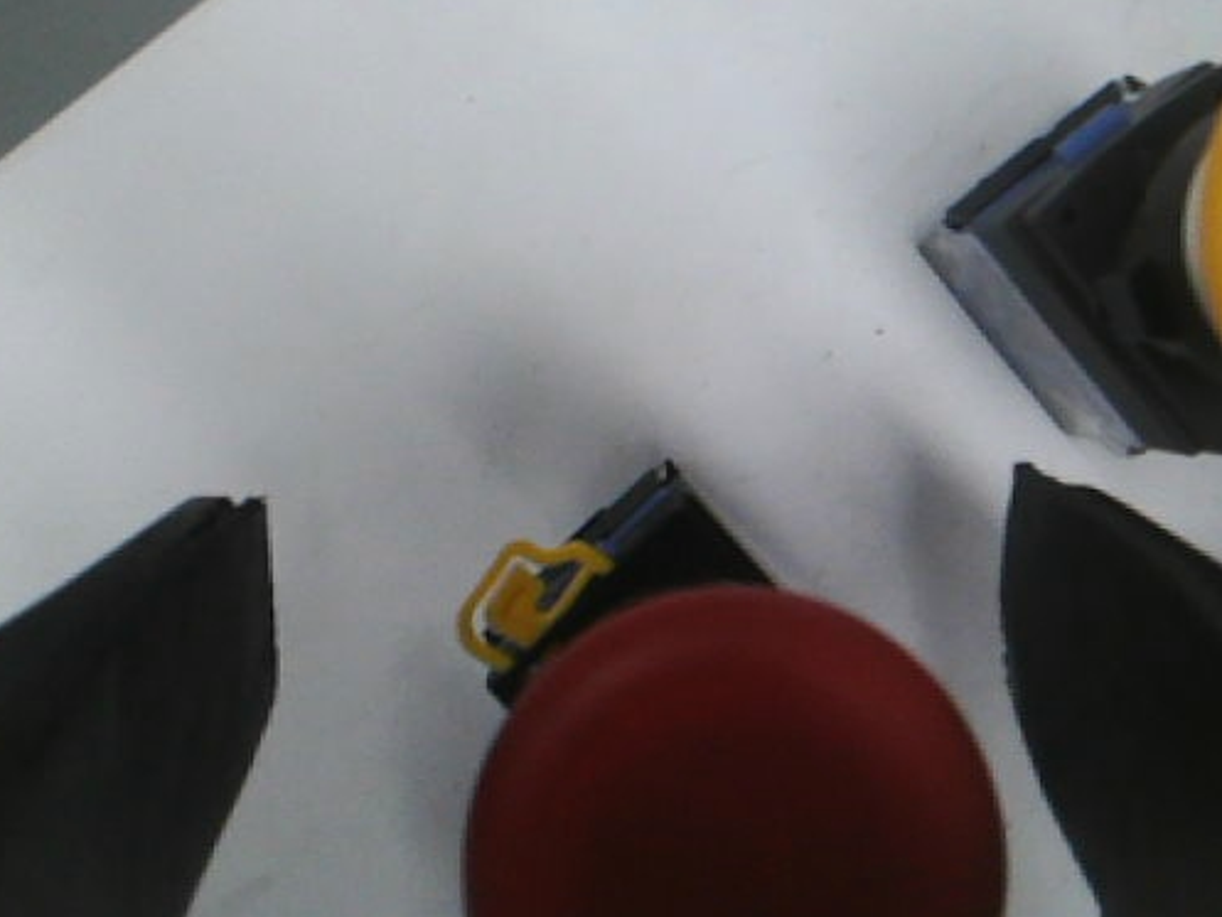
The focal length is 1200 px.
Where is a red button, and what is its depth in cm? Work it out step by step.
Pixel: (736, 763)
Edges: (488, 760), (982, 760)
Apparent size = 982 - 488 = 494 px
True size ≈ 3.5 cm
Distance from the camera = focal length × true size / apparent size = 1200 × 3.5 / 494 = 8.5 cm
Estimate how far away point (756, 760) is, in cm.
8.4
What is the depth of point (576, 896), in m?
0.083
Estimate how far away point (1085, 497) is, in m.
0.106
